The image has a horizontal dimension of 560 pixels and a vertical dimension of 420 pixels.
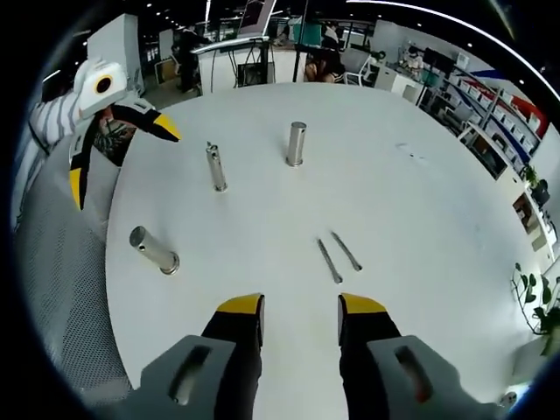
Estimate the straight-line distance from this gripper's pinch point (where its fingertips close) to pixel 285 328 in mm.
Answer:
46

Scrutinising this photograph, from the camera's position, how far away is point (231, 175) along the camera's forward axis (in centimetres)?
24.5

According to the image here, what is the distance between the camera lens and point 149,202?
20.6 cm

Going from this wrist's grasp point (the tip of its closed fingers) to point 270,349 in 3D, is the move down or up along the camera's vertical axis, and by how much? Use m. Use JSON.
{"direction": "down", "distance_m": 0.057}

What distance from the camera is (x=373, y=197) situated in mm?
247

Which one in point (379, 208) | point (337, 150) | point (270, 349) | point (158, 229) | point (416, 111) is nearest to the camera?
point (270, 349)

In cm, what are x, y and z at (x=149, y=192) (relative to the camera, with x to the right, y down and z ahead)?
(-21.2, -3.3, 21.6)

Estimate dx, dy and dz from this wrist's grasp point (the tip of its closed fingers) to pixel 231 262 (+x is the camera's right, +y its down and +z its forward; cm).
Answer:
(-6.4, -1.3, 5.0)

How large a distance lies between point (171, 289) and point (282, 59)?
214.1 cm

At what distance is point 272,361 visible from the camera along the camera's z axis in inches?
4.89

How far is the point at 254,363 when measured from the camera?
6.1cm

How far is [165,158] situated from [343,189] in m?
0.298

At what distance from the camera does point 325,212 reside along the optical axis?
22.3cm

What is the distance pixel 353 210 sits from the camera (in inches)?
9.01

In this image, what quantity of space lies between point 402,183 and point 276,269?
251 mm

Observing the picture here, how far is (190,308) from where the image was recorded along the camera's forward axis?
142mm

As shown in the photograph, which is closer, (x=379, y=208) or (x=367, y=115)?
(x=379, y=208)

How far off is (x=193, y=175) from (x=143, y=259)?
0.139m

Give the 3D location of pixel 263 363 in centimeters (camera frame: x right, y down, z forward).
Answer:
(-2.4, 13.1, 12.2)

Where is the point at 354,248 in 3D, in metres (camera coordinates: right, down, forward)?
(0.071, 0.038, 0.198)

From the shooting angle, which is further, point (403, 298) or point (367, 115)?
point (367, 115)

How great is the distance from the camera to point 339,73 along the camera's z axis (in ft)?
5.286

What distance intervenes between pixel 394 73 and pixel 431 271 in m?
3.418

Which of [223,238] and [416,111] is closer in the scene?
[223,238]

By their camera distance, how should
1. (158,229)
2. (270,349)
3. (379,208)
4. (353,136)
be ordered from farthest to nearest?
(353,136) > (379,208) > (158,229) > (270,349)

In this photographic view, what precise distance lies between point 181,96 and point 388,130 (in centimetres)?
348.4

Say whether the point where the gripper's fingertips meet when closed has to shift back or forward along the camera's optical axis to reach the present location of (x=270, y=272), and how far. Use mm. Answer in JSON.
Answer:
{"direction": "forward", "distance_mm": 49}
